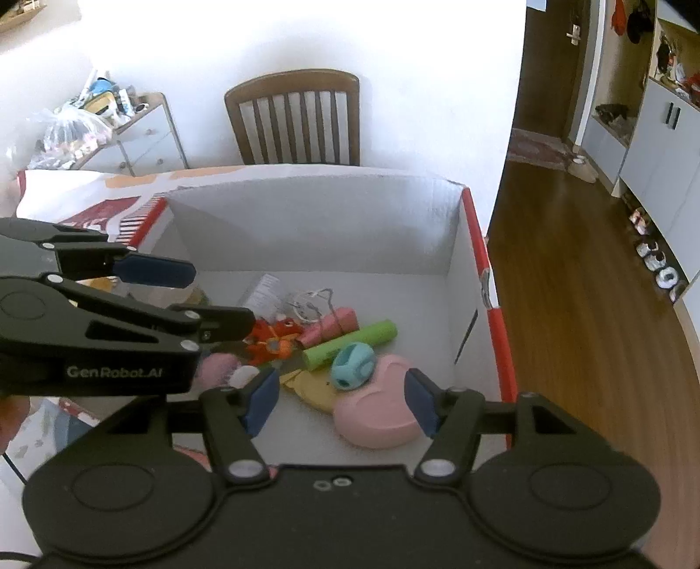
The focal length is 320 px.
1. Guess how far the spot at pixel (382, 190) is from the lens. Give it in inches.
10.1
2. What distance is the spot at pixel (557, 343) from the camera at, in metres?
1.080
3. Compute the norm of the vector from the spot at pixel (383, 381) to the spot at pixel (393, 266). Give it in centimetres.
13.4
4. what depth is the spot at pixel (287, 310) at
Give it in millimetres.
279
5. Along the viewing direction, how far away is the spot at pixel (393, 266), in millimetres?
317
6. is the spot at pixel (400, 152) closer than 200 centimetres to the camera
Yes.
